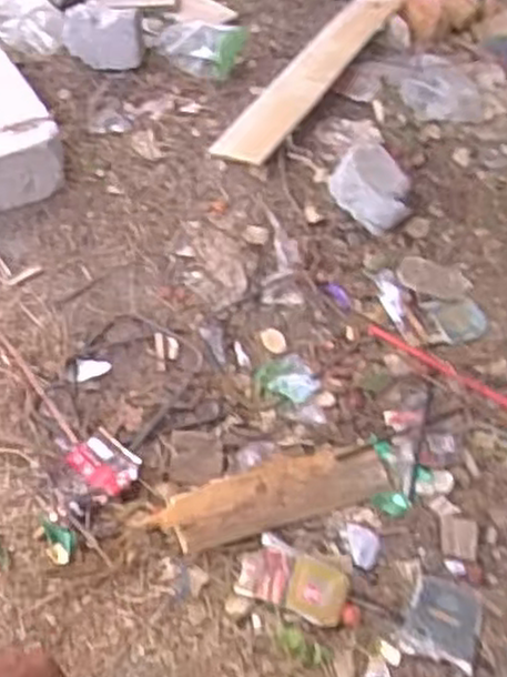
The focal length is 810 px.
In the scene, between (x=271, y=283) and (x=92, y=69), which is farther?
(x=92, y=69)

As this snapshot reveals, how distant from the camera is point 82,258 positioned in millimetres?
1068

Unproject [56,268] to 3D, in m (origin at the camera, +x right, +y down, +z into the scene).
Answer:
(-0.260, -0.093, 1.047)

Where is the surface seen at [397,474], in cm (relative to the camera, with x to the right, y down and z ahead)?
(15.8, 14.9, 93.1)

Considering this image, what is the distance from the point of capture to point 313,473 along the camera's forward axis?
2.974ft

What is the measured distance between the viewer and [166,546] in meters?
0.847

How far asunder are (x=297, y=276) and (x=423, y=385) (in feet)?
0.718

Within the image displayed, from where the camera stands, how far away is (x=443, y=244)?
1.147 m

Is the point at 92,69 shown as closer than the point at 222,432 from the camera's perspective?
No

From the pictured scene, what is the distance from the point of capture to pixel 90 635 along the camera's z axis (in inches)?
30.22

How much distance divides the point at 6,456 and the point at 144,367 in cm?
20.2

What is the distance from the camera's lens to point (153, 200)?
1.149 metres

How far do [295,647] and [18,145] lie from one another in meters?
0.691

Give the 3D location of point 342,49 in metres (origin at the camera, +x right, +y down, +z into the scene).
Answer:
(0.146, -0.477, 1.332)

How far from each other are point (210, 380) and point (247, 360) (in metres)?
0.060

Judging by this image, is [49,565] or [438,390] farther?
[438,390]

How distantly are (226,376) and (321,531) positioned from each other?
219 millimetres

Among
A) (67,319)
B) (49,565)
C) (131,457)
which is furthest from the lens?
(67,319)

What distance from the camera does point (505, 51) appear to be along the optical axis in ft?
4.632

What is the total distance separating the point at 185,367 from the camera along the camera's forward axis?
994 millimetres

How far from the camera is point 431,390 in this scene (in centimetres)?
100.6

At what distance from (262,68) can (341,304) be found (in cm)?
50.5

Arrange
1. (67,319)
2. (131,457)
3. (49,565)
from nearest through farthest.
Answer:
(49,565)
(131,457)
(67,319)
